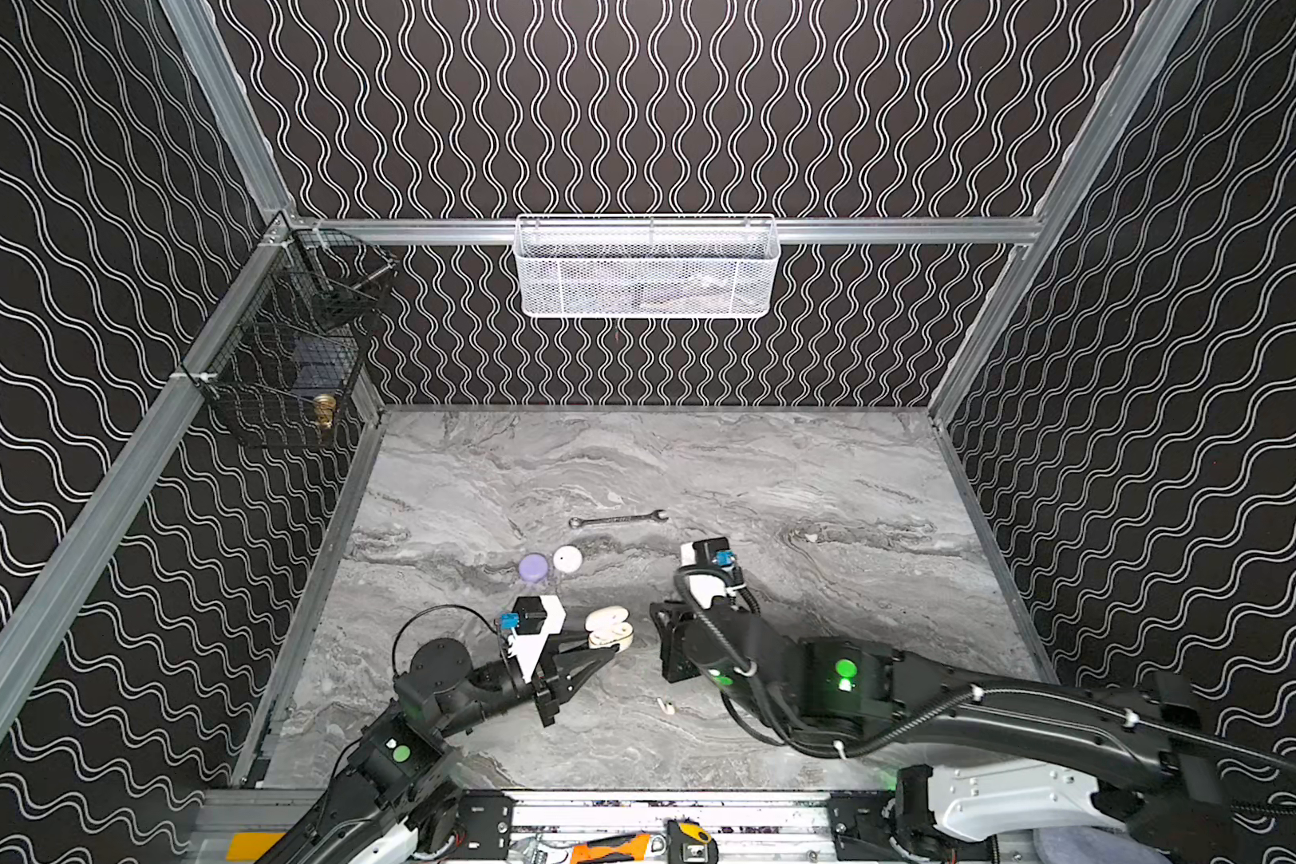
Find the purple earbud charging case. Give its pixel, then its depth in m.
(534, 567), 0.982 m
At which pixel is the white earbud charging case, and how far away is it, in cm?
(563, 554), 100.4 cm
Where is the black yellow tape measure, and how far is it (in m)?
(688, 845), 0.722 m
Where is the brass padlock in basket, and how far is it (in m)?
(324, 404), 0.832 m
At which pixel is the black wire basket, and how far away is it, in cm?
(286, 370), 94.9 cm
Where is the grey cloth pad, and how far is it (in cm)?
(1098, 858), 71.8 cm
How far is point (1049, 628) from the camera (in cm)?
94.3
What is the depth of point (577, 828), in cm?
77.4
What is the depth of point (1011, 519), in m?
1.042
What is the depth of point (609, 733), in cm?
83.9
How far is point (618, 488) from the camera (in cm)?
110.9
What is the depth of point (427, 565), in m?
1.006
